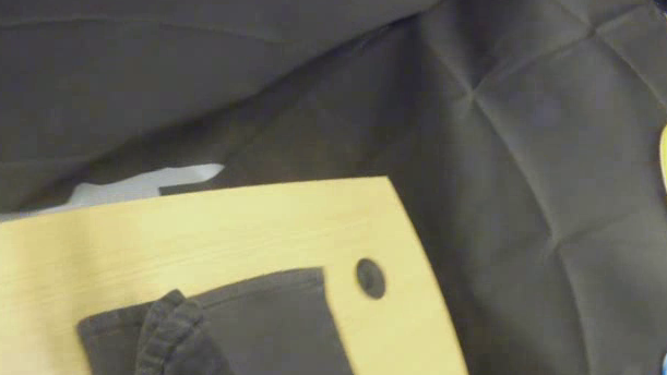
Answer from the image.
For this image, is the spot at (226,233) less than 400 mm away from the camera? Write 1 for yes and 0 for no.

1

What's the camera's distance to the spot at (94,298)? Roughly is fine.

approx. 211 mm

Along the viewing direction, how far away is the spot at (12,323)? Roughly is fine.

approx. 159 mm

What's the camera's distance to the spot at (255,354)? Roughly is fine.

approx. 273 mm

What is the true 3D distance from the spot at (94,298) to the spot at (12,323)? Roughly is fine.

approx. 75 mm

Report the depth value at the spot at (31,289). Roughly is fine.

approx. 181 mm

